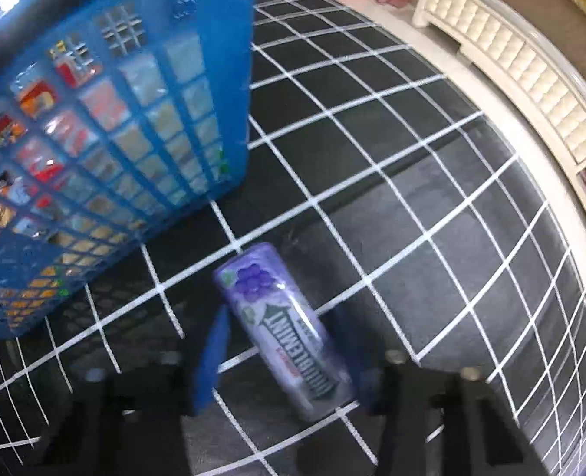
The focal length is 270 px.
Q: Depth to the purple gum pack at (285, 325), please. Answer in cm.
A: 10.1
Q: What's the straight distance from the spot at (207, 185) over to the black grid mat at (411, 186) in cm?
A: 11.5
Q: Could you tell me how far apart the spot at (271, 406) and the basket wall at (107, 126) really are in cm?
A: 12.8
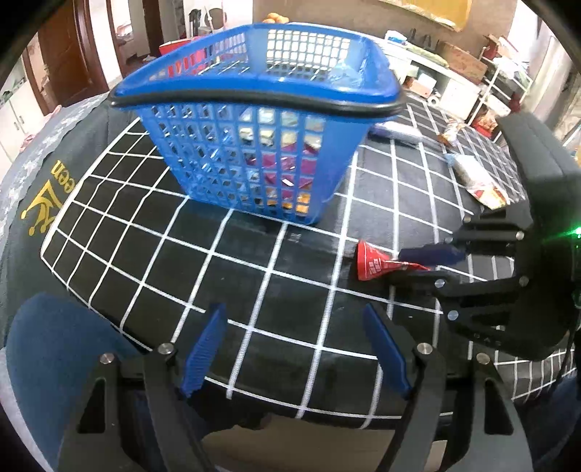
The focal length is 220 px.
Q: Depth to the spot at (370, 327), please. Answer in cm.
A: 10.1
Q: What's the straight distance from the spot at (140, 152) over to the spot at (190, 305) in cm?
A: 22.6
Q: Could you tell me how far apart the spot at (370, 327) and the spot at (416, 78) really are in cm?
A: 175.4
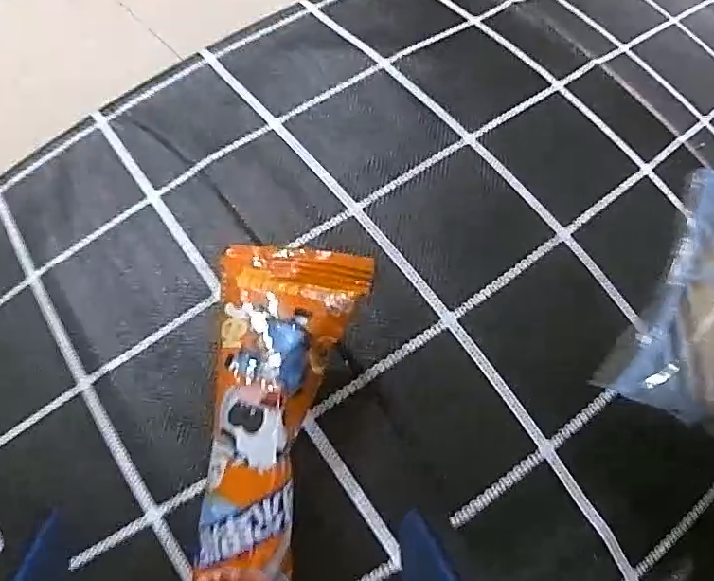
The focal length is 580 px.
Q: Depth to the spot at (634, 203), please. Answer in cm.
A: 18.7
Q: What's the straight distance from the orange snack packet at (261, 440) over to the black grid mat at (555, 118) in cm?
A: 15.8
Q: Could you tell me how far apart the spot at (454, 500) and the spot at (596, 58) really are in cm?
A: 18.6
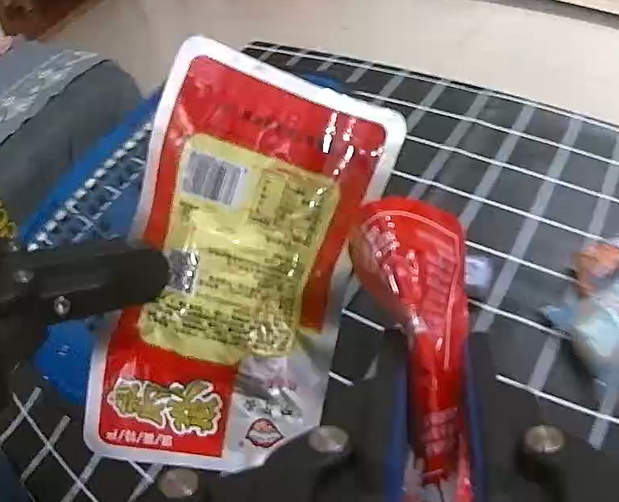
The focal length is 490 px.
Q: Depth to the narrow red snack packet at (432, 356), please. Answer in cm.
A: 10.2
Q: What's the straight distance from the spot at (372, 137) over to the narrow red snack packet at (432, 356) in cm?
A: 8.9
Q: Could you tell me how far apart the spot at (62, 255) and the spot at (432, 71) really are in cm?
A: 128.1
